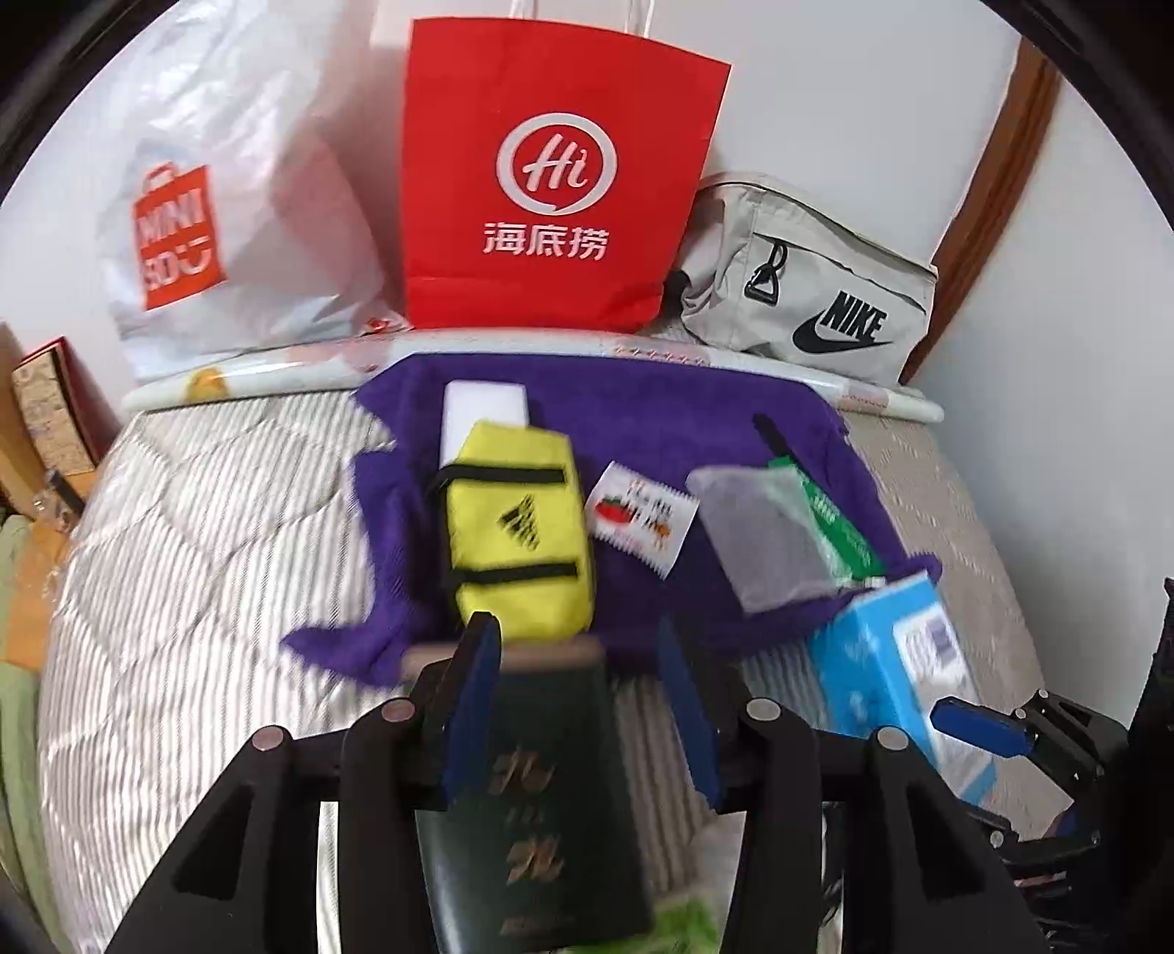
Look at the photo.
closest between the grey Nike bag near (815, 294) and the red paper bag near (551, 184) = The red paper bag.
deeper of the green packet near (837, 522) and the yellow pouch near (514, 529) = The green packet.
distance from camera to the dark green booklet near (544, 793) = 130 mm.
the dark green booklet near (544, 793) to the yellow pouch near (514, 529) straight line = 119 mm.
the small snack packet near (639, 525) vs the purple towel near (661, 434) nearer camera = The small snack packet.
